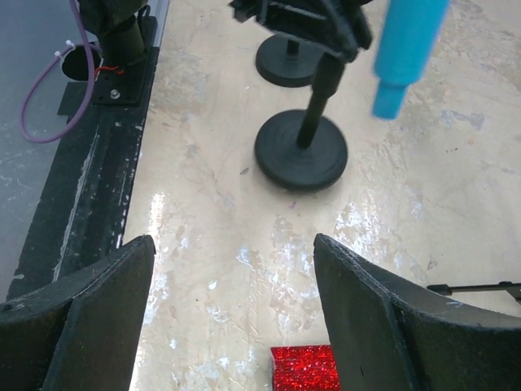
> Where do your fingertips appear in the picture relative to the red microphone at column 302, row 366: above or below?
The fingertips appear above the red microphone at column 302, row 366 in the picture.
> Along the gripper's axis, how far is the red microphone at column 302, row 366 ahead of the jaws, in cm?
Approximately 2.3 centimetres.
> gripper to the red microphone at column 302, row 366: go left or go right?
Right, that's it.
